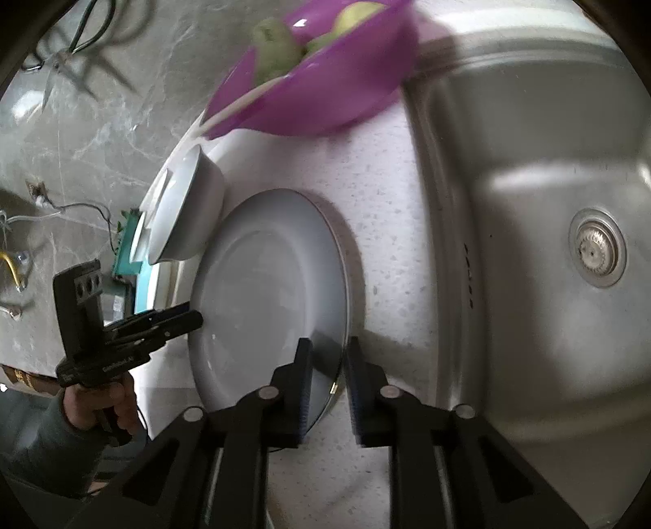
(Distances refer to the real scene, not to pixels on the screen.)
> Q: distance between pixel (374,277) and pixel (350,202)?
Roughly 4.9 centimetres
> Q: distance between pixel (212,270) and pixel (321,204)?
Roughly 13.3 centimetres
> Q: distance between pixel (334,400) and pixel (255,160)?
Roughly 23.4 centimetres
